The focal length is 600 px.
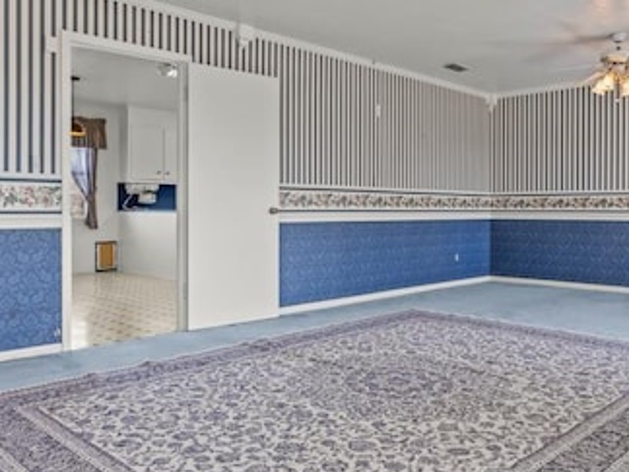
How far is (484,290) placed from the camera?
7401 millimetres

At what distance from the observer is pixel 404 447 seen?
2648mm

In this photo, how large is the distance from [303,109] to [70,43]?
2.28m

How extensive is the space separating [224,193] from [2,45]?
196 centimetres

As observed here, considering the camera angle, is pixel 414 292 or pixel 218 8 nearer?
pixel 218 8

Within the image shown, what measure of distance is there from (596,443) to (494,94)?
21.8 feet

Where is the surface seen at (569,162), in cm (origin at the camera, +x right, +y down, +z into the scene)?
(343, -99, 762)

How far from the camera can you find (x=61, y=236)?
468 cm

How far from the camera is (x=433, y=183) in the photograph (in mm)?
7722

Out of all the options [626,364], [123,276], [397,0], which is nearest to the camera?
[626,364]

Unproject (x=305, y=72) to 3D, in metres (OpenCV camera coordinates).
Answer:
(-0.07, -1.71, 6.19)

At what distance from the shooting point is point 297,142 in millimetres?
6111

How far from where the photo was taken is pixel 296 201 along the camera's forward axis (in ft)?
20.0

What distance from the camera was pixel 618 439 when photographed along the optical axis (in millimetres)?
2635

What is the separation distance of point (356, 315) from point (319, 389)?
2.34m

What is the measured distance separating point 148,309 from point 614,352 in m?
4.57

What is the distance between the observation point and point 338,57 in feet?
21.3

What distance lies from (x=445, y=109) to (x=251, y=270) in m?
3.81

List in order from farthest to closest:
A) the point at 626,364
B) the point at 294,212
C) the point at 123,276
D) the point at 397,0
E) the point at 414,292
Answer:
the point at 123,276
the point at 414,292
the point at 294,212
the point at 397,0
the point at 626,364

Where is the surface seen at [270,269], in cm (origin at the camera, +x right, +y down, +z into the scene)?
(-38, 30, 580)

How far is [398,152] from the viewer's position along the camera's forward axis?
725 cm

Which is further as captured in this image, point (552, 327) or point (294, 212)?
point (294, 212)

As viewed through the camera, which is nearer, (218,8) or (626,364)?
(626,364)
